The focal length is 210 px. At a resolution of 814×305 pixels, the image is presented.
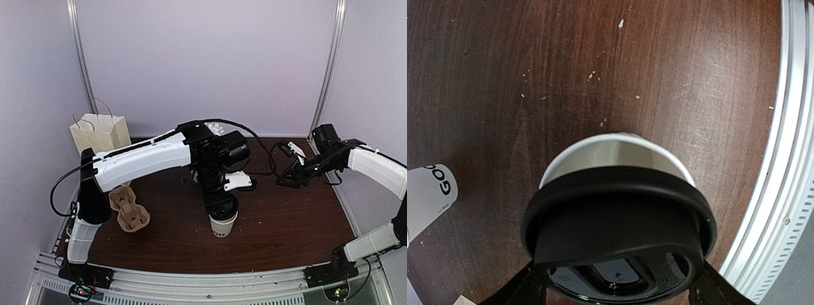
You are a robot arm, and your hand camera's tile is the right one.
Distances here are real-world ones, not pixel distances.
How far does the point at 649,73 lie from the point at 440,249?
0.446 m

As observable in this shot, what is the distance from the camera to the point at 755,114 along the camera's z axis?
0.195 metres

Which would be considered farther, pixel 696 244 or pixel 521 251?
pixel 521 251

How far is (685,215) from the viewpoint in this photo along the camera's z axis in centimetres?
6.8

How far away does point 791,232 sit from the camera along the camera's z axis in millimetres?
227

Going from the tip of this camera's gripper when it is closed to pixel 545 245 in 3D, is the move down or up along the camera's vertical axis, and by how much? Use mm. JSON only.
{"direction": "up", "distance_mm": 24}

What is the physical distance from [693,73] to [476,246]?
374mm

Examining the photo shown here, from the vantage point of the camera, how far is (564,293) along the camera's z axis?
83 mm

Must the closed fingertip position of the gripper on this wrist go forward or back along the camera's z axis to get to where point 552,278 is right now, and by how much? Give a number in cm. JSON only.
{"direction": "back", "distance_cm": 1.9}

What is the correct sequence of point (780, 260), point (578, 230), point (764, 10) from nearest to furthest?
point (578, 230), point (764, 10), point (780, 260)

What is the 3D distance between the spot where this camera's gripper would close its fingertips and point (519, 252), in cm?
22.7

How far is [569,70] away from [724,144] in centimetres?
17.5

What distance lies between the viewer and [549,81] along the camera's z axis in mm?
200

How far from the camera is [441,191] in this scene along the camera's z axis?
204 mm

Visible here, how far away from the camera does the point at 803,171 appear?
0.204m

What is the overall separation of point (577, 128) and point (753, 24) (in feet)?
0.744

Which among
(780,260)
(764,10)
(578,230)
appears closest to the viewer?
(578,230)

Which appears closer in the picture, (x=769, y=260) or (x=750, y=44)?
(x=750, y=44)

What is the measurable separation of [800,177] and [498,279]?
0.474 meters

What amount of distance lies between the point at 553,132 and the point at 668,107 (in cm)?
11.8

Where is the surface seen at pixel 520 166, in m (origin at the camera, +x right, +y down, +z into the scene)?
(-0.108, 0.008, 0.225)

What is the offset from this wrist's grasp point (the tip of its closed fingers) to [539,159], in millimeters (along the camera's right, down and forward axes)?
(-84, -53, 129)

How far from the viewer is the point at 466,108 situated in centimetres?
21.2

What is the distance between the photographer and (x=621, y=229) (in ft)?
0.192

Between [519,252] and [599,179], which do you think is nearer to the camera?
[599,179]

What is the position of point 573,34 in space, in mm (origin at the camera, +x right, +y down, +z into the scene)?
(-42, -124, 187)

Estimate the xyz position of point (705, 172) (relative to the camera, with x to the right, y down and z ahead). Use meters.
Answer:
(0.094, 0.014, 0.214)
